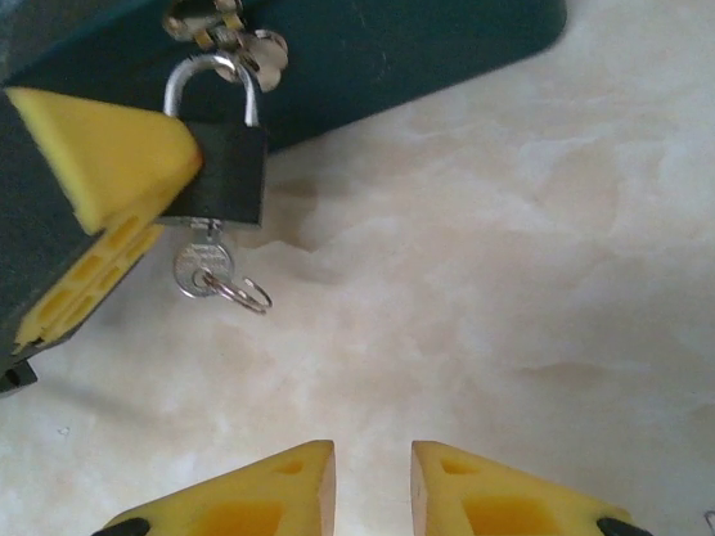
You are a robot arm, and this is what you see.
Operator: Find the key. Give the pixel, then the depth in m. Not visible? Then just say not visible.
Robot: 198,268, 0.137 m
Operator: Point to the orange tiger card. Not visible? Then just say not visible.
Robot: not visible
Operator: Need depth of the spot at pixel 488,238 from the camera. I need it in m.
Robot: 0.148 m
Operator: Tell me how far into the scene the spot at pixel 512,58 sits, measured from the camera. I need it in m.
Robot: 0.156 m
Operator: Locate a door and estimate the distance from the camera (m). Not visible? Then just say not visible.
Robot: not visible
